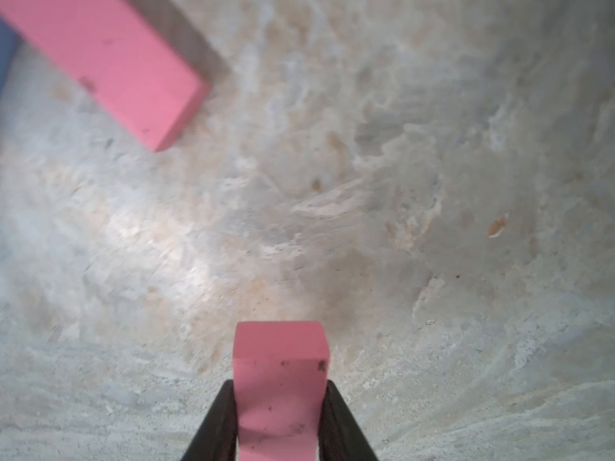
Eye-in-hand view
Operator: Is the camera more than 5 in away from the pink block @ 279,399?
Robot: No.
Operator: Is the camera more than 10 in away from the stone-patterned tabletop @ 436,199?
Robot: No.
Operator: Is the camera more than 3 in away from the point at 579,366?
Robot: Yes.
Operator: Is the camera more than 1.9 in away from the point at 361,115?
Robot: Yes.
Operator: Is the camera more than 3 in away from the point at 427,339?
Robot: Yes.
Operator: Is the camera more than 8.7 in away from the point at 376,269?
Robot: No.
